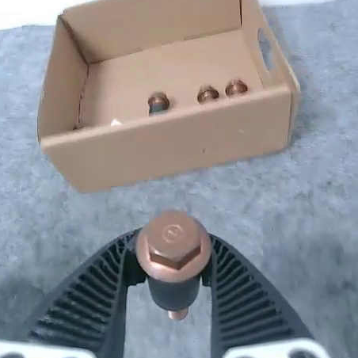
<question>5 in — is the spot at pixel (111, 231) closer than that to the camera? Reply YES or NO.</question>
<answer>NO</answer>
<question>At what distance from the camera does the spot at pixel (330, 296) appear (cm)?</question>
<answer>22.9 cm</answer>
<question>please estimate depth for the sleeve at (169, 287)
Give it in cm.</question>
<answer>11.6 cm</answer>
